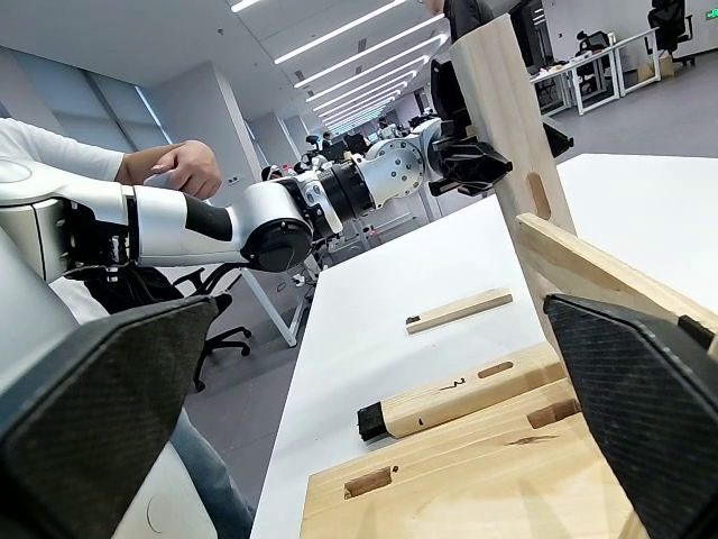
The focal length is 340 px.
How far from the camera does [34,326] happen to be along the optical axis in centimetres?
18.5

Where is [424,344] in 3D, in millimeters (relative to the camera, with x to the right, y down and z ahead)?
(65, 69, 408)

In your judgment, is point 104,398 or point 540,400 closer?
point 104,398

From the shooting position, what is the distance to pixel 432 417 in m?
0.276

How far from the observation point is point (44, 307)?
19.9cm

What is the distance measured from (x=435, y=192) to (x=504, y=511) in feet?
0.767

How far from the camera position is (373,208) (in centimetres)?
36.7

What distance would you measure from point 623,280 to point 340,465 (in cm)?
23.2

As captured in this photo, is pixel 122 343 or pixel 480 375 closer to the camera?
pixel 122 343

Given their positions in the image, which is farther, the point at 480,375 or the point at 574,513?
the point at 480,375

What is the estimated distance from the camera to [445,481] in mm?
216

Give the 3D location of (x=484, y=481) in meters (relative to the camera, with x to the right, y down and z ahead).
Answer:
(0.069, 0.118, 0.207)

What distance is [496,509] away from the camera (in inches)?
7.54

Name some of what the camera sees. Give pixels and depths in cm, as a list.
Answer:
- crossbar (605,281): 12.5 cm

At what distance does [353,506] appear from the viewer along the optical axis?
22.7cm

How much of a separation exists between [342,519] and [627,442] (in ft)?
0.688

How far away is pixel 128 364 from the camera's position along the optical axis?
0.212 ft

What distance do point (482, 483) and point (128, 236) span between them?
307 mm
